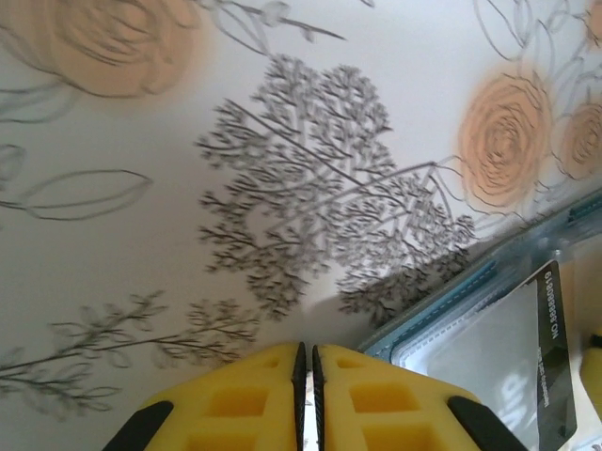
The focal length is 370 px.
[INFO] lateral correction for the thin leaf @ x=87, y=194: left
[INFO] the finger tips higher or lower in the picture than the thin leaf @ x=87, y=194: lower
